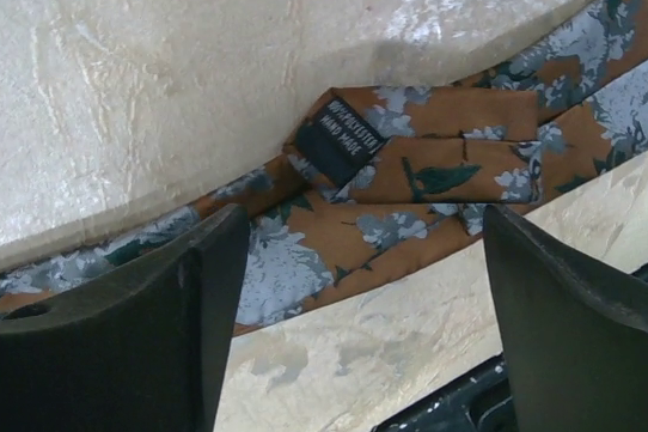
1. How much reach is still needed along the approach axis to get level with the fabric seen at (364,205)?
1.3 cm
